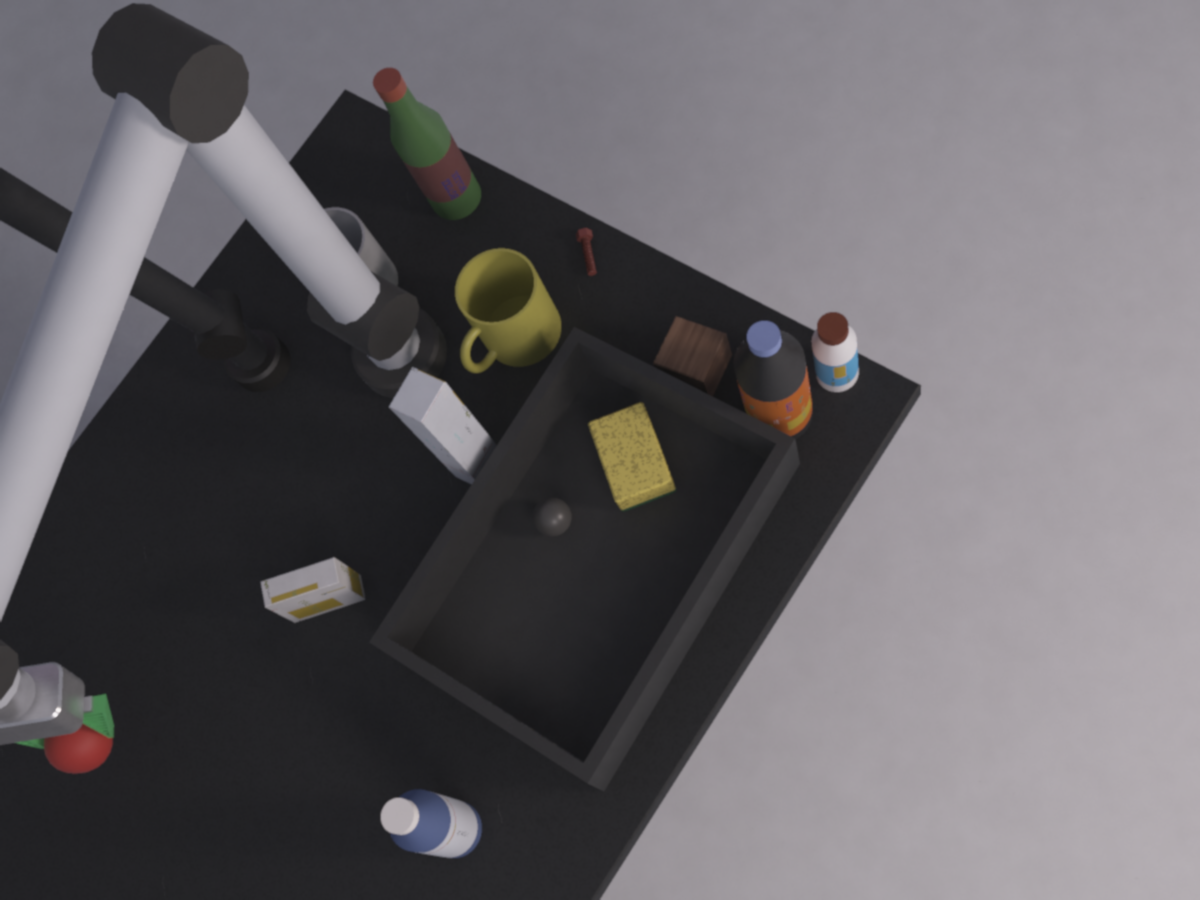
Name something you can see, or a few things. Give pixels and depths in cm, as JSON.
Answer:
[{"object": "mug", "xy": [501, 298], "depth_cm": 147.3}, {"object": "bottle", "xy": [432, 824], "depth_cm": 117.6}]

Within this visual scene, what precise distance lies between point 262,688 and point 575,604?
1.126ft

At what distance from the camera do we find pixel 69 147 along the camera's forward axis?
262.0cm

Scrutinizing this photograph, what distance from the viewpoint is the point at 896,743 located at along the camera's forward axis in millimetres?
1927

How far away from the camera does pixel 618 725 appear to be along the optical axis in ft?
4.02

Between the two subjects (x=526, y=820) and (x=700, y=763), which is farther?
(x=700, y=763)

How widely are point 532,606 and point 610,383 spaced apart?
0.25 m

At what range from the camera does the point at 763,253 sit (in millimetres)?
2234

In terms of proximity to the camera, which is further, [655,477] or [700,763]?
[700,763]

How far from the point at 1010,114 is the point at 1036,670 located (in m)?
0.93

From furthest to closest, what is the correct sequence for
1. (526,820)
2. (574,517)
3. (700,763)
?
(700,763) > (574,517) > (526,820)

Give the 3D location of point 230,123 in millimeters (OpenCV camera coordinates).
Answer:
(-283, -250, 1020)

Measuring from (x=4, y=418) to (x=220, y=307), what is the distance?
0.39m

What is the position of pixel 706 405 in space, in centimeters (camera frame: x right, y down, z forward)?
(10.5, -4.4, 131.5)

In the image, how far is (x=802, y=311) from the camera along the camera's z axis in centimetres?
218.4

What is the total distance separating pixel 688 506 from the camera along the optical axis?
1.36 meters

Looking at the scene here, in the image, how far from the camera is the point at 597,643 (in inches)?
52.39

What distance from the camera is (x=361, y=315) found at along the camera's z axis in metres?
1.33
